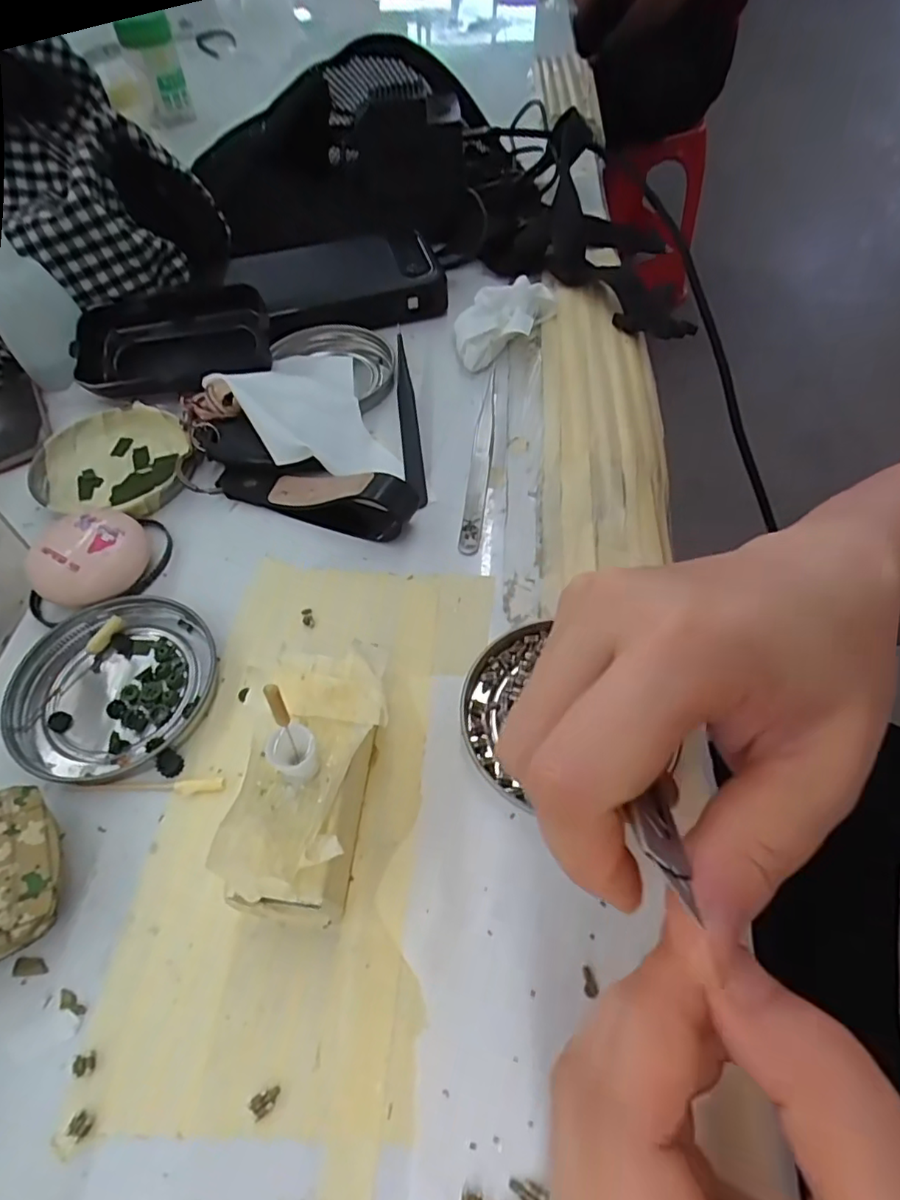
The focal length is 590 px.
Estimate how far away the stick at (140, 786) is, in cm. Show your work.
Edge pixels: (73, 790), (226, 784)
Actual size across the view ≈ 5.6 cm
Size in the image = √((226 − 73)² + (790 − 784)²) = 153 px
Depth = focal length × actual size ÷ size in the image = 590 × 5.6 ÷ 153 = 21.6 cm
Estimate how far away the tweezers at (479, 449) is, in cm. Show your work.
Edge pixels: (493, 366), (466, 556)
Actual size across the view ≈ 10.0 cm
Size in the image = √((493 − 466)² + (556 − 366)²) = 192 px
Depth = focal length × actual size ÷ size in the image = 590 × 10.0 ÷ 192 = 30.7 cm
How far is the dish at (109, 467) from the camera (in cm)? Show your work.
Edge pixels: (34, 458), (187, 458)
Actual size across the view ≈ 8.0 cm
Size in the image = 187 − 34 = 153 px
Depth = focal length × actual size ÷ size in the image = 590 × 8.0 ÷ 153 = 30.8 cm
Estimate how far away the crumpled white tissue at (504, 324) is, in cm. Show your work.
Edge pixels: (458, 358), (550, 288)
Actual size across the view ≈ 7.1 cm
Size in the image = √((550 − 458)² + (358 − 288)²) = 116 px
Depth = focal length × actual size ÷ size in the image = 590 × 7.1 ÷ 116 = 36.1 cm
